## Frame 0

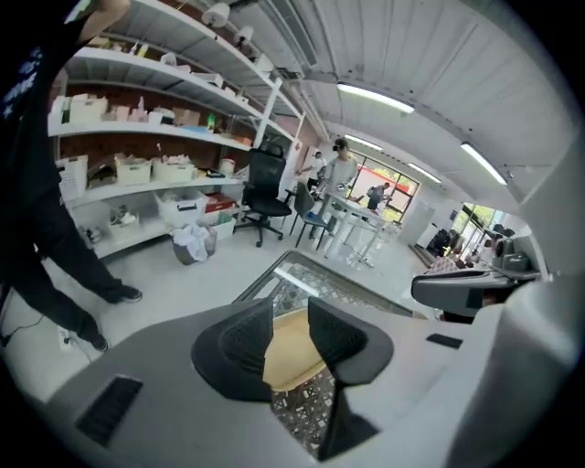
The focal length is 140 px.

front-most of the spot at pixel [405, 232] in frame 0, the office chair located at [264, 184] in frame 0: the office chair located at [264, 184] in frame 0
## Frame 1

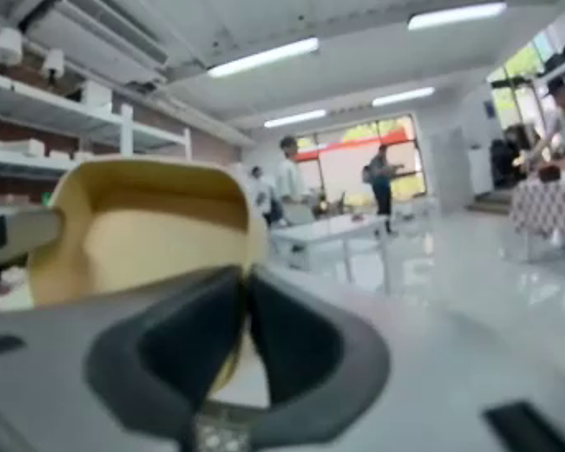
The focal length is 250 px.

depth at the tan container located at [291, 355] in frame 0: 0.7 feet
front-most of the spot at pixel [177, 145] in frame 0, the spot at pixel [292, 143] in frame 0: the spot at pixel [177, 145] in frame 0
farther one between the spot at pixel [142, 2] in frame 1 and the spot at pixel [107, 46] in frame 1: the spot at pixel [107, 46] in frame 1
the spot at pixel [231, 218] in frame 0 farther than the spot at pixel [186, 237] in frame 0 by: 2.0 feet
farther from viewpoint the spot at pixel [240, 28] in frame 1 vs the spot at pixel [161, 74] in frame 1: the spot at pixel [161, 74] in frame 1
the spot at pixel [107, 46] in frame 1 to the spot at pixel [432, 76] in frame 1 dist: 16.0 feet
